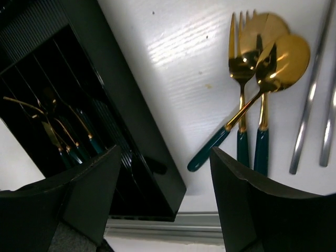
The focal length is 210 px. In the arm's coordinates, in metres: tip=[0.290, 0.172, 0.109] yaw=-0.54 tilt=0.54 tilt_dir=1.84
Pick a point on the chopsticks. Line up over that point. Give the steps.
Chopsticks: at (310, 89)
Going straight down, the gripper lands at: (202, 102)
Error right in the picture ≈ 0.095 m
Error up in the picture ≈ 0.028 m
Picture right, in the arm's axes = (cos(yaw), sin(yaw)) = (cos(-0.54), sin(-0.54)) = (0.858, -0.514)
Picture up, in the arm's axes = (-sin(yaw), cos(yaw)) = (0.514, 0.858)
Move = error right × picture right + error up × picture up = 0.095 × (0.858, -0.514) + 0.028 × (0.514, 0.858) = (0.096, -0.025) m
Goal = tip + move = (0.290, 0.172) + (0.096, -0.025) = (0.386, 0.147) m
Length of the move = √(0.096² + (-0.025)²) = 0.099 m
Lined up to begin with (within 0.02 m)? 0.099 ≥ 0.02, so no
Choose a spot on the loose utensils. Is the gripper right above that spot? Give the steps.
Loose utensils: at (242, 69)
Going straight down, the gripper lands at: (202, 102)
Error right in the picture ≈ 0.037 m
Error up in the picture ≈ 0.043 m
Picture right, in the arm's axes = (cos(yaw), sin(yaw)) = (cos(-0.54), sin(-0.54)) = (0.858, -0.514)
Picture up, in the arm's axes = (-sin(yaw), cos(yaw)) = (0.514, 0.858)
Move = error right × picture right + error up × picture up = 0.037 × (0.858, -0.514) + 0.043 × (0.514, 0.858) = (0.054, 0.018) m
Goal = tip + move = (0.290, 0.172) + (0.054, 0.018) = (0.344, 0.190) m
Length of the move = √(0.054² + 0.018²) = 0.057 m
Lined up (within 0.02 m)? 0.057 ≥ 0.02, so no
